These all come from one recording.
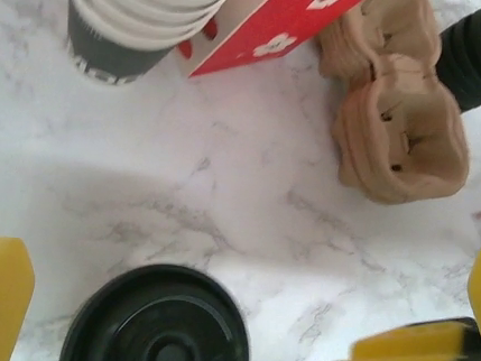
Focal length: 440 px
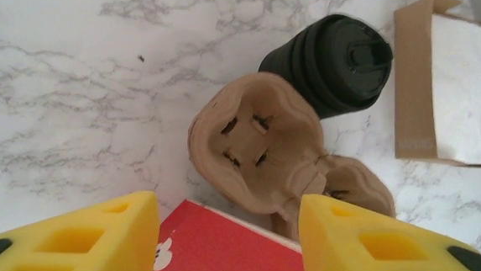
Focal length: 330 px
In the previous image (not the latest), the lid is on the left.
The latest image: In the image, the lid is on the right.
